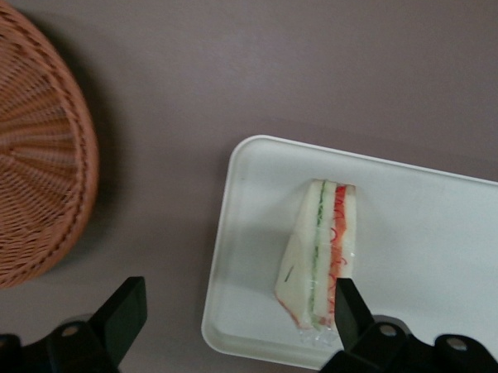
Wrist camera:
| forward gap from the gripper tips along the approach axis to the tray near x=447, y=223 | 184 mm. |
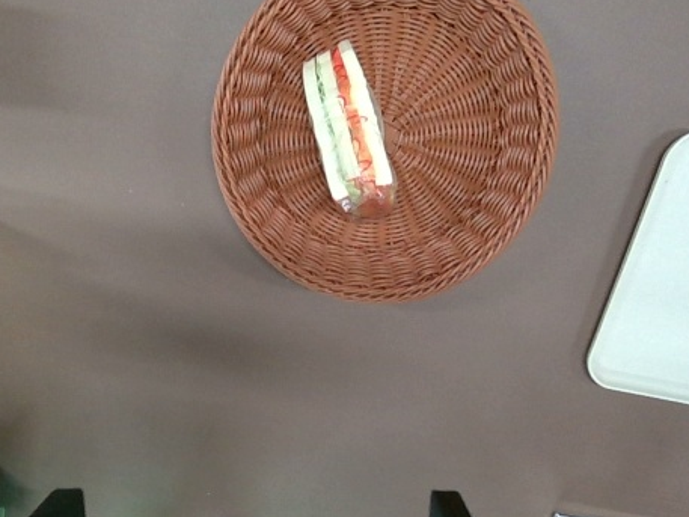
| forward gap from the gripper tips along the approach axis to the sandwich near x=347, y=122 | 326 mm. |
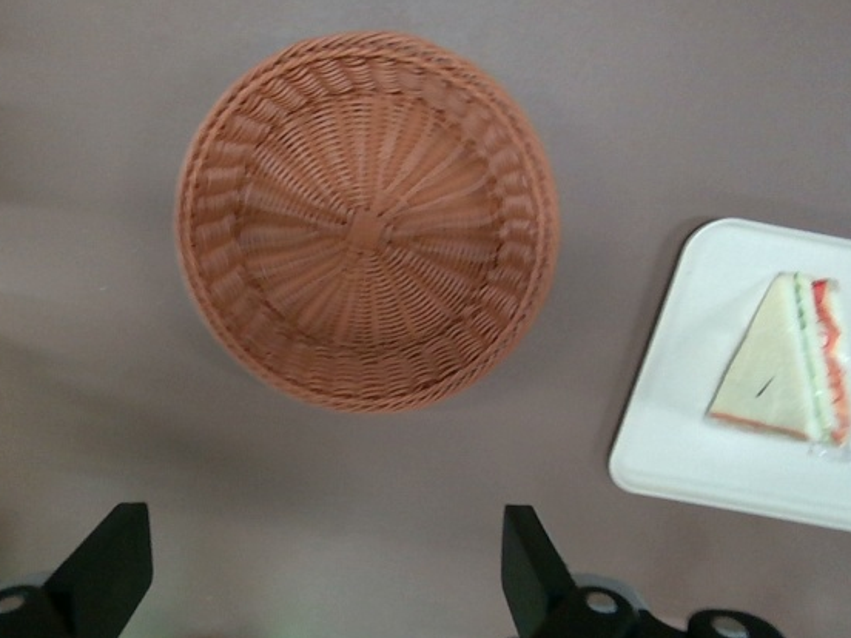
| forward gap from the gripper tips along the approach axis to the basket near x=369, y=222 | 349 mm. |
